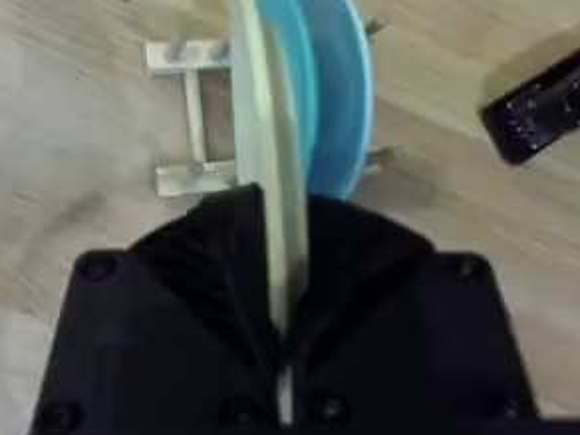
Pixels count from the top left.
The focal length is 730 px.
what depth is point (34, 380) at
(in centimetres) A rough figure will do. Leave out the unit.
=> 38
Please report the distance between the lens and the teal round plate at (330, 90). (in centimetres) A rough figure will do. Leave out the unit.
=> 32
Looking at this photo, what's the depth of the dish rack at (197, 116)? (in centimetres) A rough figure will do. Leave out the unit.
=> 40
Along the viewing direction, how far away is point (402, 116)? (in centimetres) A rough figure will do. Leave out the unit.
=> 44
